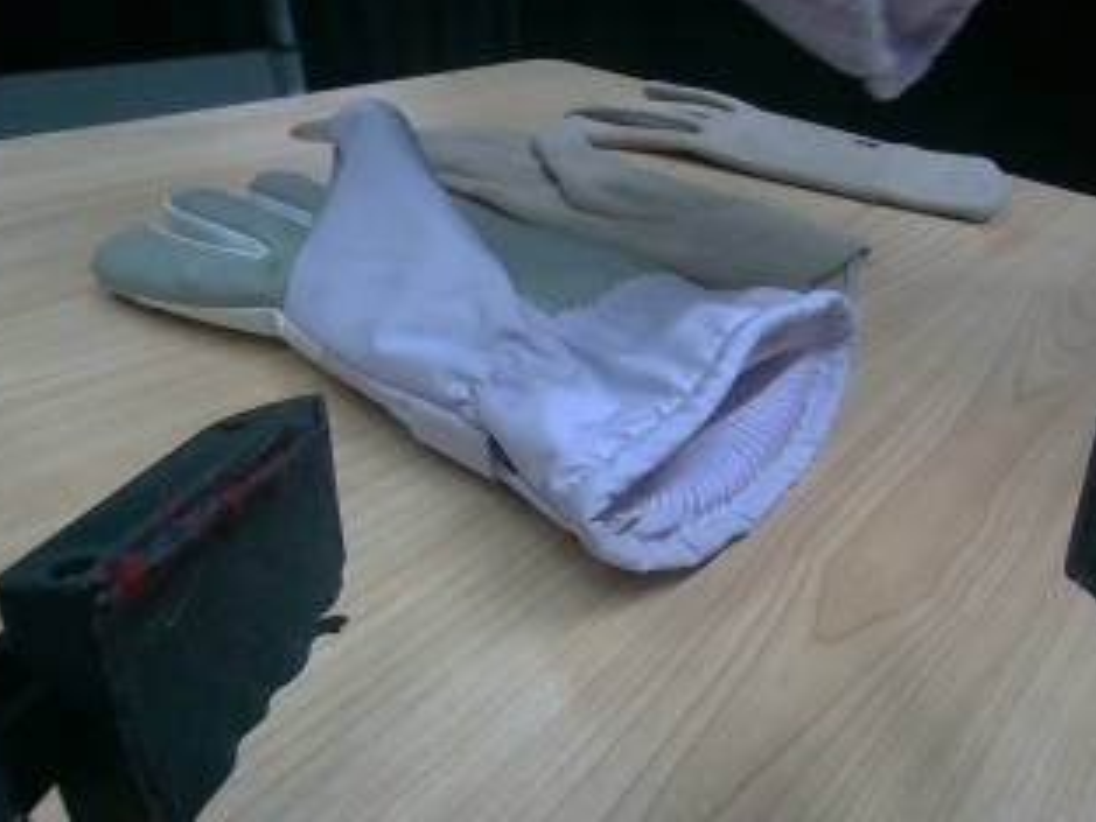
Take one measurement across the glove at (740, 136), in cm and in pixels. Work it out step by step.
True size ≈ 23.6 cm
Edges: (592, 105), (1006, 192)
Size in pixels = √((1006 - 592)² + (192 - 105)²) = 423 px
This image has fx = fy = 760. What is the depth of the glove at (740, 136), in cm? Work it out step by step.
Depth = focal length · true size / size in pixels = 760 · 23.6 / 423 = 42.4 cm
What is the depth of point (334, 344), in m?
0.210
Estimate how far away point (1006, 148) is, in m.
0.491
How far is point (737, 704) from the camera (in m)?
0.147
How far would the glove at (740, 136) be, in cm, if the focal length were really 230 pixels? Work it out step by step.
Depth = focal length · true size / size in pixels = 230 · 23.6 / 423 = 12.8 cm
